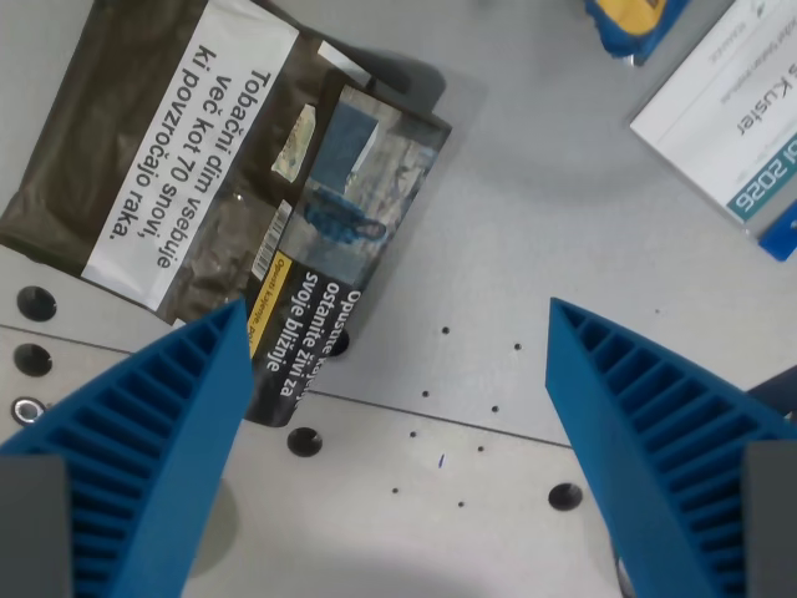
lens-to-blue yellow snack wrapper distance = 277 millimeters
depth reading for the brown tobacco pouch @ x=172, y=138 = 317 millimeters
